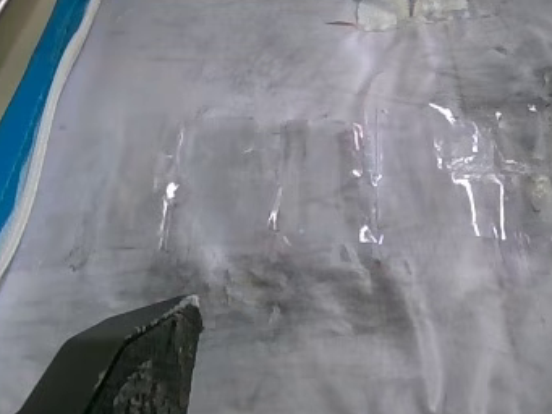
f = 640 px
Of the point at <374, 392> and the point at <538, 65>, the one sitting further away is the point at <538, 65>.
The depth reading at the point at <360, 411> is 9.2 centimeters.
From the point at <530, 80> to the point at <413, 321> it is 6.5 centimeters.
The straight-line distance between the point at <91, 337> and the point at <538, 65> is 10.7 centimeters.
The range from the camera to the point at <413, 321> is 10.0 centimeters.
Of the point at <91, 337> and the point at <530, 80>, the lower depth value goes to the point at <91, 337>.
